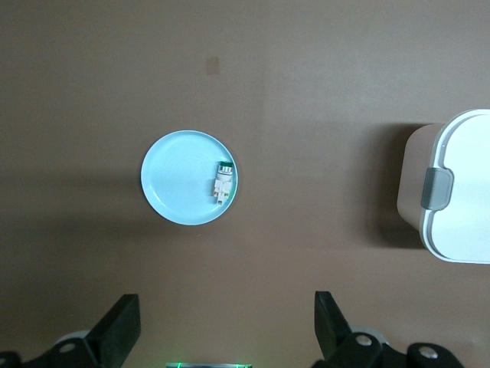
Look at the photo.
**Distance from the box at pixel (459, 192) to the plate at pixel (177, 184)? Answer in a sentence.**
That's roughly 48.1 centimeters.

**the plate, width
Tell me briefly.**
Maybe 18.6 centimeters.

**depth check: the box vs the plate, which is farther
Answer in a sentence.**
The more distant is the plate.

